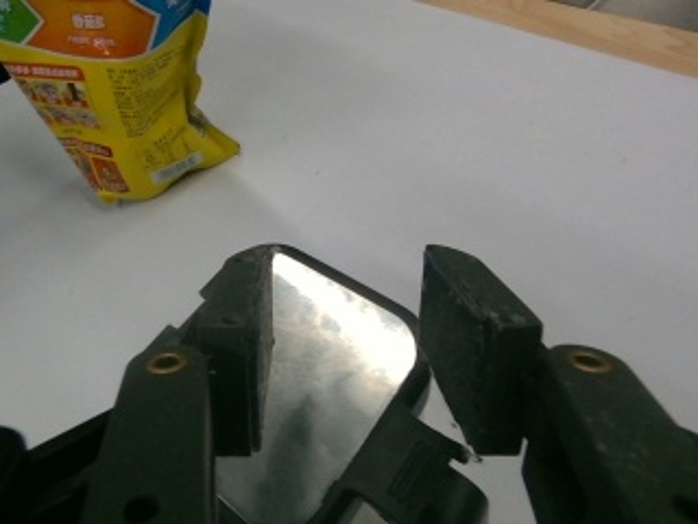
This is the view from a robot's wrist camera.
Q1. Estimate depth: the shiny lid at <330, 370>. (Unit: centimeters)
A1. Somewhere near 13.6 cm.

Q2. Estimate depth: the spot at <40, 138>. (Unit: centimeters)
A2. Somewhere near 35.8 cm.

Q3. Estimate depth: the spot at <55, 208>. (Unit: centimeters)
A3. Somewhere near 30.9 cm.

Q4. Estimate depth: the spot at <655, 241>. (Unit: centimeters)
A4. Somewhere near 24.4 cm.

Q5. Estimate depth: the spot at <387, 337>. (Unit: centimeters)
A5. Somewhere near 13.6 cm.

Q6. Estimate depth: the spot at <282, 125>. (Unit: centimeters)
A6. Somewhere near 33.2 cm.

